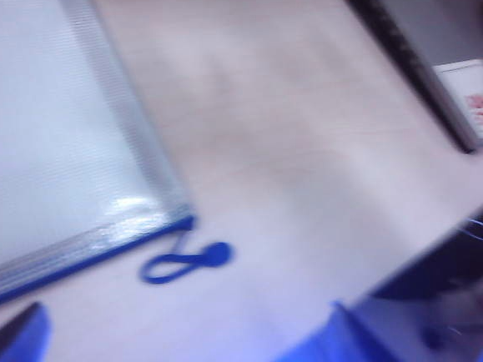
what's the side-to-side gap from the fingers to the file bag near x=33, y=128
Tell me briefly. -> About 4.7 in left, I think.
What's the approach-axis offset to the books near x=441, y=54 from the fingertips? Tell me briefly. -> 14.6 in along the approach axis.
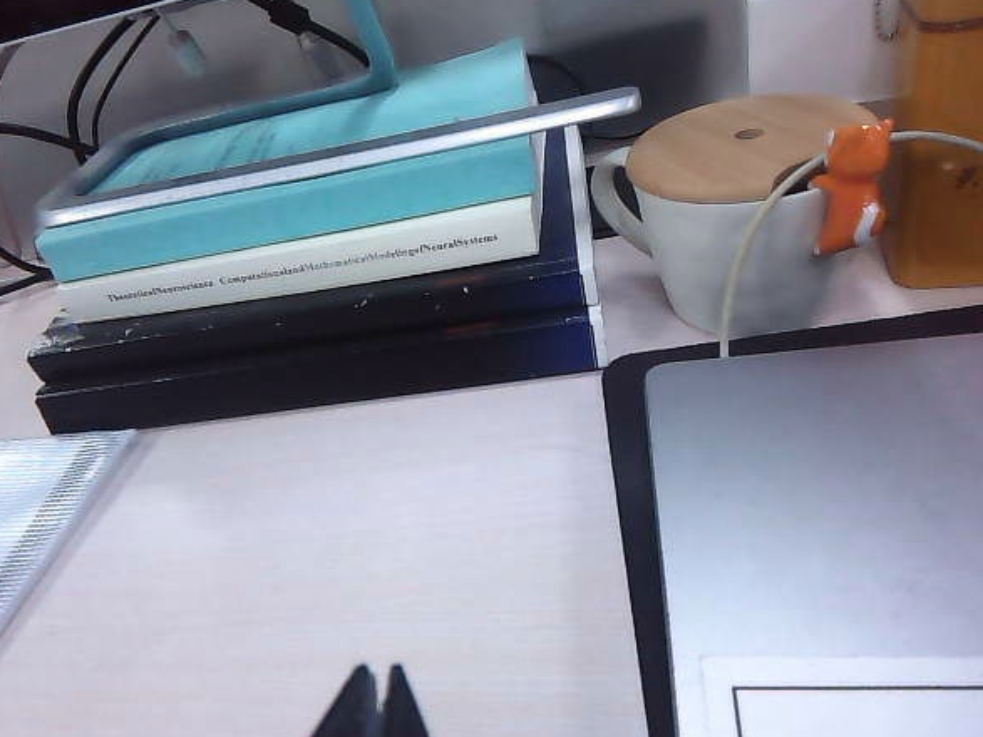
what's the side-to-side gap from the fingers to the grey laptop near x=818, y=533
Tell me briefly. -> About 4.4 in right, I think.
What's the approach-axis offset to the grey laptop near x=818, y=533 from the fingertips? Tell me briefly. -> 4.3 in along the approach axis.
